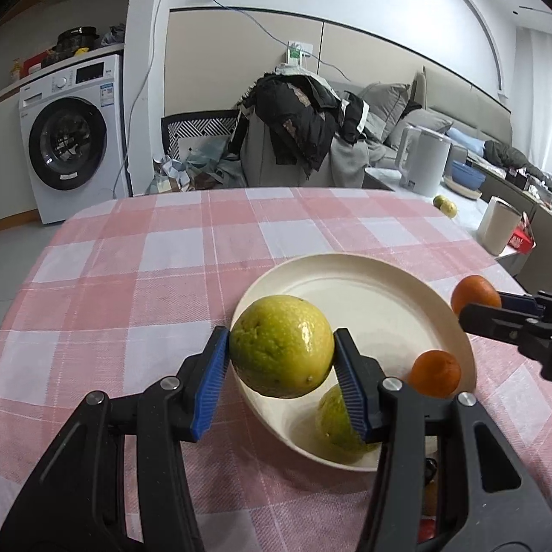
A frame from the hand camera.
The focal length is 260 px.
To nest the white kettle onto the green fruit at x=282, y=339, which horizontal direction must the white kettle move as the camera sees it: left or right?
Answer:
Left.
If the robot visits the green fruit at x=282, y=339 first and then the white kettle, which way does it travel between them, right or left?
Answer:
Right.
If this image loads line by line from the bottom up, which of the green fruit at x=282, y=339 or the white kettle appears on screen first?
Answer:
The green fruit.
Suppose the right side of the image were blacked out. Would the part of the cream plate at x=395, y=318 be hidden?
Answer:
Yes.
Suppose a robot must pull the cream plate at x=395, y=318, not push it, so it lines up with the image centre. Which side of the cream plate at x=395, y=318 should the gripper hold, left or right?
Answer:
Left.
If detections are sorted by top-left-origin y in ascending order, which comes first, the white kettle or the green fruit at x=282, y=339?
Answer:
The white kettle.
